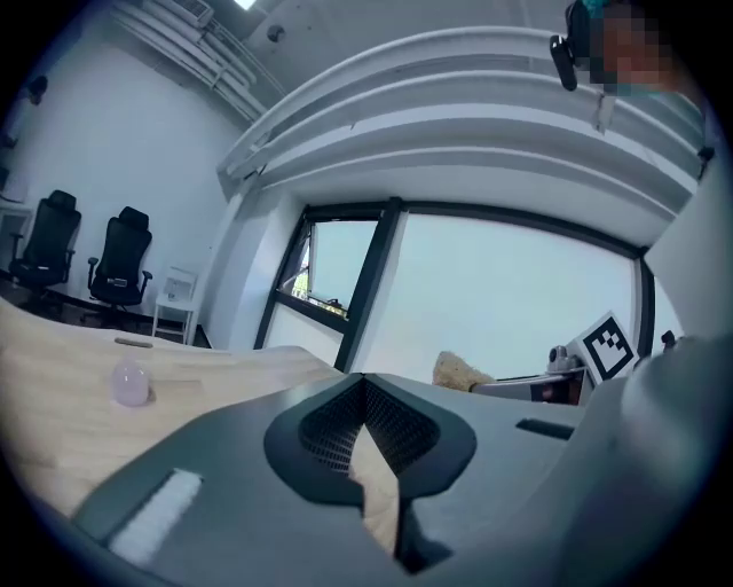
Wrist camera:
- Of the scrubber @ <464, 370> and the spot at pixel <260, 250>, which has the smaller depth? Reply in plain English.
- Between the scrubber @ <464, 370> and the spot at pixel <260, 250>, the lens is nearest to the scrubber @ <464, 370>.
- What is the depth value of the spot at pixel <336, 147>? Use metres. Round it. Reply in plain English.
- The camera depth at the spot at pixel <336, 147> is 1.0 m.
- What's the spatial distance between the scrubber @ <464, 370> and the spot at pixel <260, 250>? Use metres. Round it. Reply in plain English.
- As the crow flies, the scrubber @ <464, 370> to the spot at pixel <260, 250> is 1.5 m.
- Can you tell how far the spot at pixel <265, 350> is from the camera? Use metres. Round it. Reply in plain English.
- The camera sees the spot at pixel <265, 350> at a depth of 0.6 m.
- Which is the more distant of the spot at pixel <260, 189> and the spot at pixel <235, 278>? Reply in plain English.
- From the camera's viewpoint, the farther of the spot at pixel <260, 189> and the spot at pixel <235, 278> is the spot at pixel <260, 189>.
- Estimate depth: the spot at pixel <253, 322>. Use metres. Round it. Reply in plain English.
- The distance between the lens and the spot at pixel <253, 322> is 1.4 m.
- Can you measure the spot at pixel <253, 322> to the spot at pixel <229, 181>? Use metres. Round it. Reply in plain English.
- The distance of the spot at pixel <253, 322> from the spot at pixel <229, 181> is about 1.8 m.
